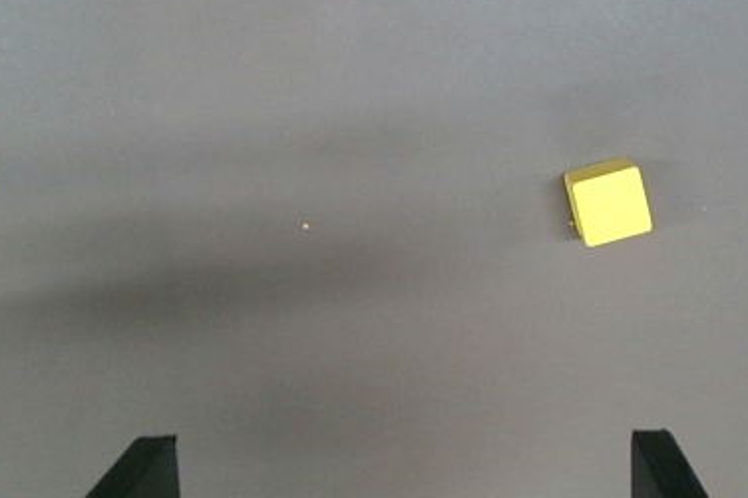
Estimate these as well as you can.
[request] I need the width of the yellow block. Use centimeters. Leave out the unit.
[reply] 5.5
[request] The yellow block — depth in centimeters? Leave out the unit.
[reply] 55.4
